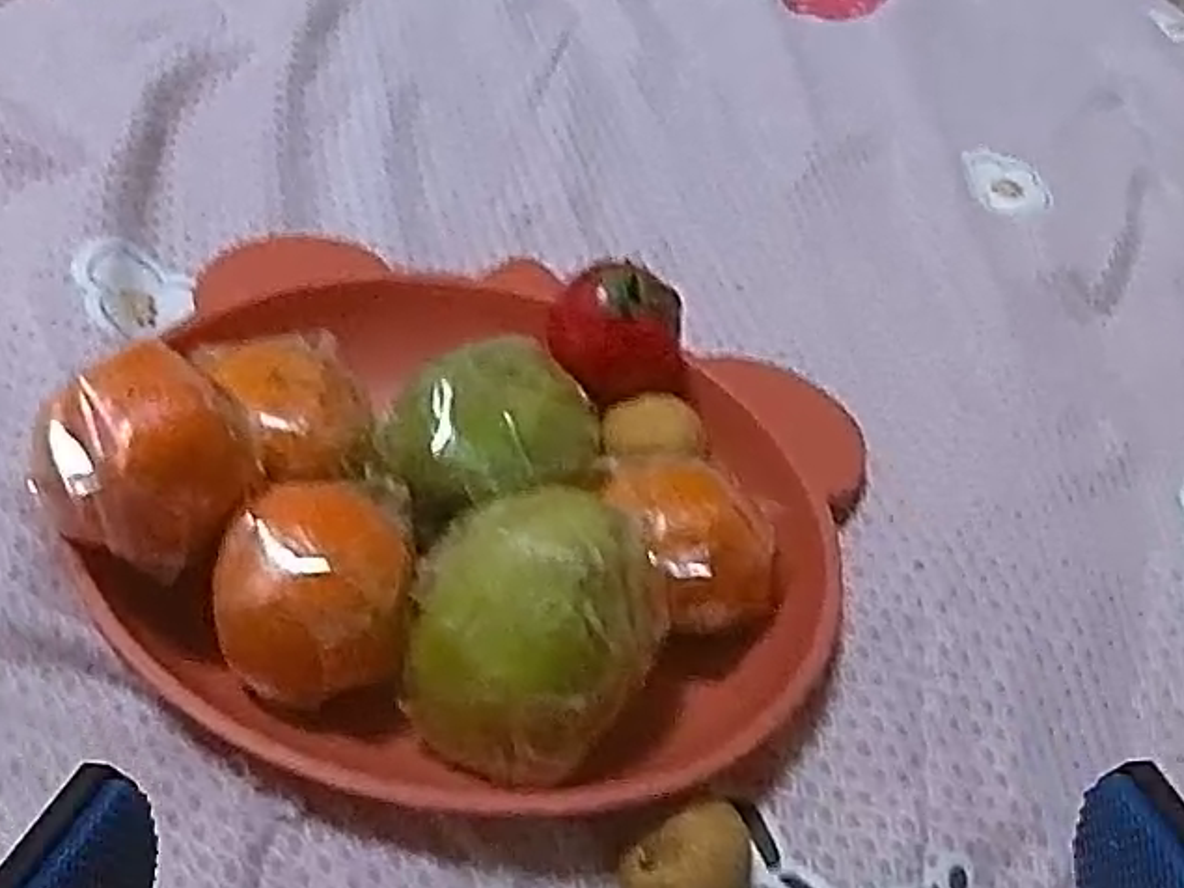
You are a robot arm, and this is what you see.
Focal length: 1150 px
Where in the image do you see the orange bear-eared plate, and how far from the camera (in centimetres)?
[759, 715], 19.6 centimetres
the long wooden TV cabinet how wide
I can't see the long wooden TV cabinet here.
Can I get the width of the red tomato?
About 2.9 centimetres across.
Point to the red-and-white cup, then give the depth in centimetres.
I can't tell, because I don't see any red-and-white cup.
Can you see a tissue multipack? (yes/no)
No.
